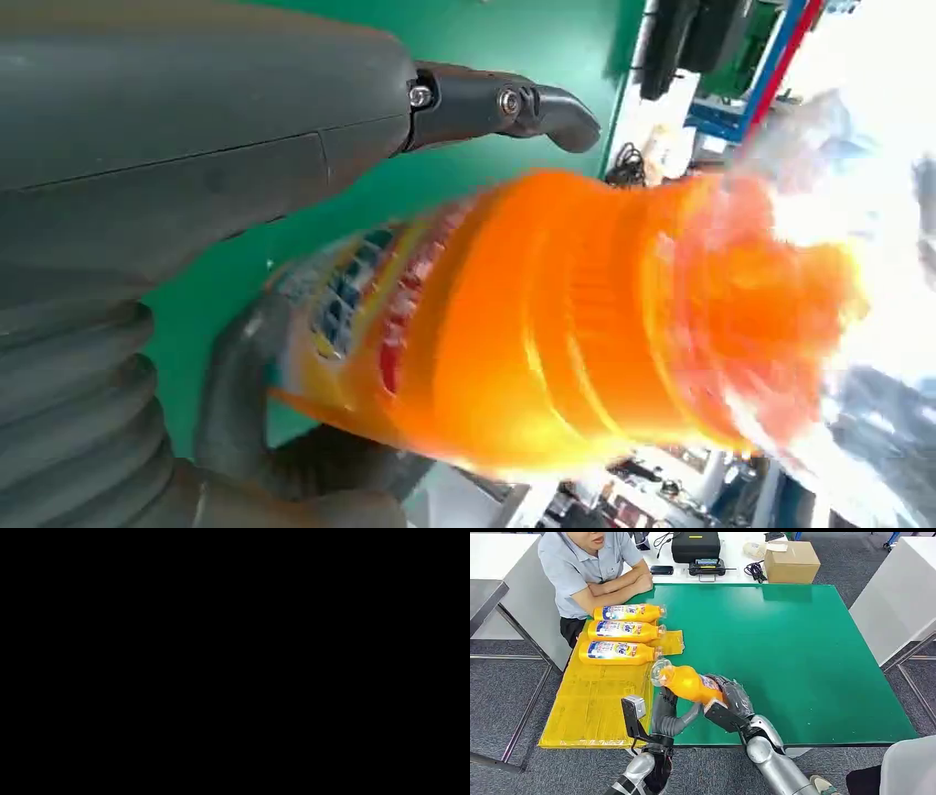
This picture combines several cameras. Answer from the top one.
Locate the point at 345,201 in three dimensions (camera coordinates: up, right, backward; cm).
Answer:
(5.1, -10.2, -37.2)

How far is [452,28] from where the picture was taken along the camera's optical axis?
39.1 centimetres

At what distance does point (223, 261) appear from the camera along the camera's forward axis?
12.03 inches

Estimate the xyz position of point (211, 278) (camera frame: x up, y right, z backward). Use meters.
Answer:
(-0.008, -0.170, -0.305)

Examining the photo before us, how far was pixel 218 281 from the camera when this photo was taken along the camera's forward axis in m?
0.31

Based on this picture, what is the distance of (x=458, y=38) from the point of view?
39.9 cm

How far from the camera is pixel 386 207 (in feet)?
1.35

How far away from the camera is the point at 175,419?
32.4cm

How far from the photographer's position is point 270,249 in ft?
1.09

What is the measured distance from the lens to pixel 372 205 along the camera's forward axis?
0.40 meters

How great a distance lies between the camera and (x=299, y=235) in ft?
1.14

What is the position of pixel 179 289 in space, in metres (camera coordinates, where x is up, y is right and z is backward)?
(-0.014, -0.182, -0.289)
